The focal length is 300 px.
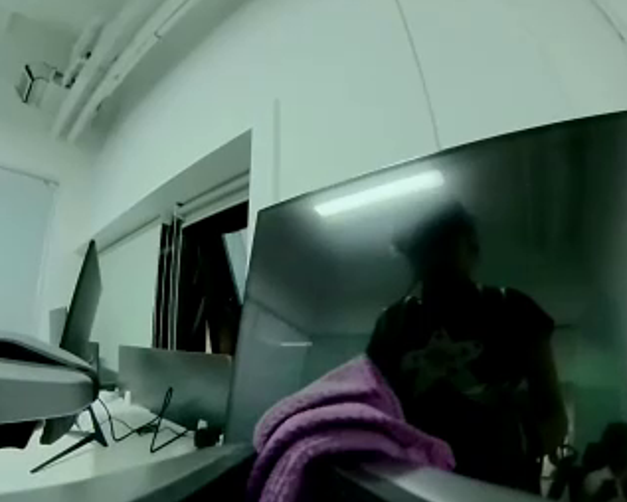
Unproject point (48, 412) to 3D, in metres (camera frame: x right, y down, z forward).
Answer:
(-0.148, 0.087, 0.115)

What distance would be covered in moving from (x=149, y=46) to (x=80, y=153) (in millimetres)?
1421

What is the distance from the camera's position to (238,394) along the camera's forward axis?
28.9cm

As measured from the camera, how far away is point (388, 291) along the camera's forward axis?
245 mm

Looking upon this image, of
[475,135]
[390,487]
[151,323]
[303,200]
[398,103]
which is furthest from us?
[151,323]

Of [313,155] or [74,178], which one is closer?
[313,155]

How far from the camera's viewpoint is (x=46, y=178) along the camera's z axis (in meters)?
2.03

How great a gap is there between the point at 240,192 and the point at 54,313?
1620 mm

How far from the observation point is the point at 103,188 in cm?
198.4

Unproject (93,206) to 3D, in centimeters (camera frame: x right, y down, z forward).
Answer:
(-174.0, -41.1, 206.0)

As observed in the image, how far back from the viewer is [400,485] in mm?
64

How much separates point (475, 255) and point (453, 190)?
0.06m

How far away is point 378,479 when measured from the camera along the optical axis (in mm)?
68

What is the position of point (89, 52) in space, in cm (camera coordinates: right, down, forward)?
(-159.9, -156.5, 173.0)

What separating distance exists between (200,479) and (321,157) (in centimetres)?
85.8

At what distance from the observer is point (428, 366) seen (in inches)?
8.00

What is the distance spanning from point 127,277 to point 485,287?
6.463ft

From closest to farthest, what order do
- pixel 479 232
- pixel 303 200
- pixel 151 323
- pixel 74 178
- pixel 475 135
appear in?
1. pixel 479 232
2. pixel 303 200
3. pixel 475 135
4. pixel 151 323
5. pixel 74 178

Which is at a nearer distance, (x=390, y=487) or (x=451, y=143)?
(x=390, y=487)

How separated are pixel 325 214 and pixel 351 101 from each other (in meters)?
0.67

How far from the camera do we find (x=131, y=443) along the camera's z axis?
61.2 cm

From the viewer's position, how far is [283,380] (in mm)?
265

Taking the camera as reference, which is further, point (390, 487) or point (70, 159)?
point (70, 159)
